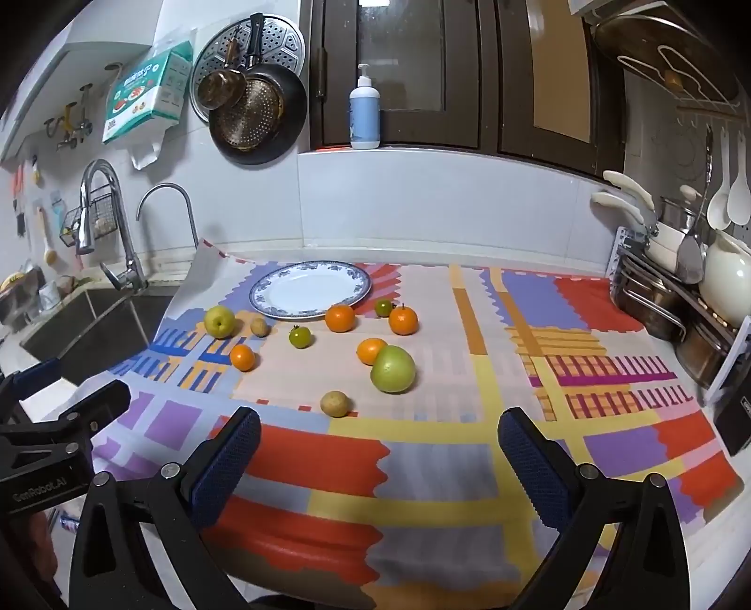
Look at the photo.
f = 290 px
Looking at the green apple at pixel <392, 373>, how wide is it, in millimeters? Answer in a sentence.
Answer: The real width of the green apple at pixel <392, 373> is roughly 43 mm.
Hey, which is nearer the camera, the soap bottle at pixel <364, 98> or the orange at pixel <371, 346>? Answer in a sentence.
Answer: In the comparison between the soap bottle at pixel <364, 98> and the orange at pixel <371, 346>, the closer to the camera is the orange.
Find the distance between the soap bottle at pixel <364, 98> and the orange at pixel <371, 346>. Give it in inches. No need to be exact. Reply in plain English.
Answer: Straight-line distance, the soap bottle at pixel <364, 98> to the orange at pixel <371, 346>: 18 in.
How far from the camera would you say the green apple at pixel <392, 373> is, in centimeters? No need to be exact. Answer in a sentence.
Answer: Seen from the camera, the green apple at pixel <392, 373> lies at a depth of 28 cm.
